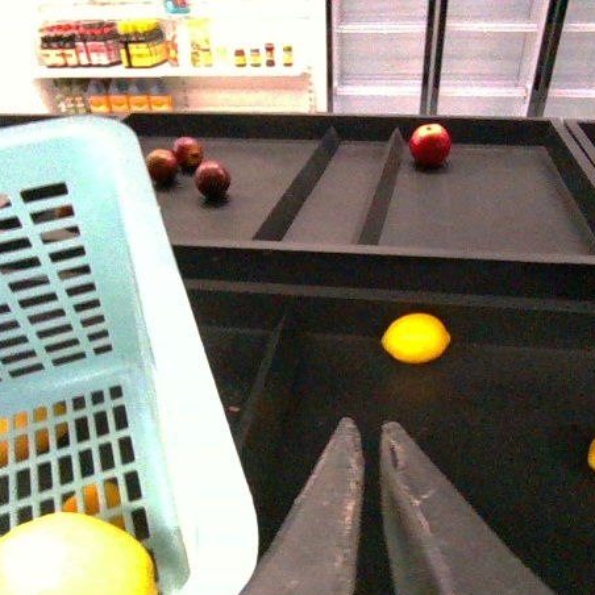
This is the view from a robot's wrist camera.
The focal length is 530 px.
Would the gripper still be short of the lemon after advancing 5 centimetres in the direction it points?
1. No 2. Yes

2

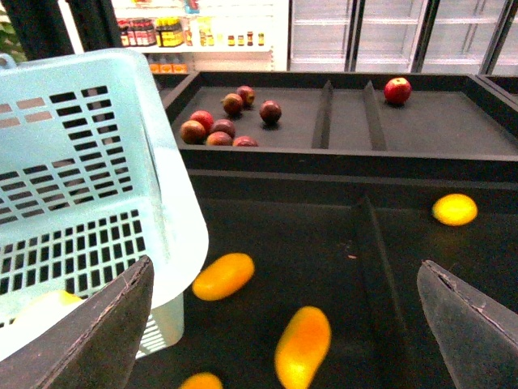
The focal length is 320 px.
Would the gripper still be short of the blurred mango after advancing 10 centimetres in the direction it points?
1. No 2. Yes

2

